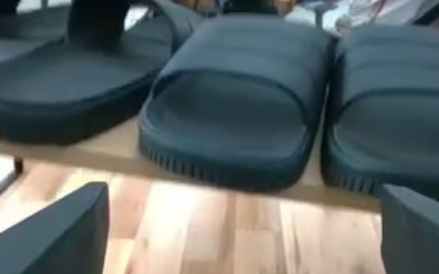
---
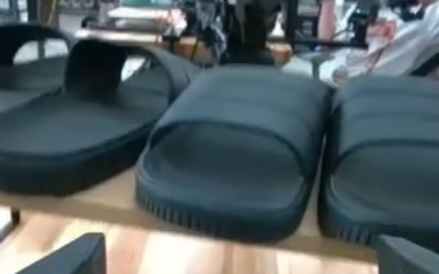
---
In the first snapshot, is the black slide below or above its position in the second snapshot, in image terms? above
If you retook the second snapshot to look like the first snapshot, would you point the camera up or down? down
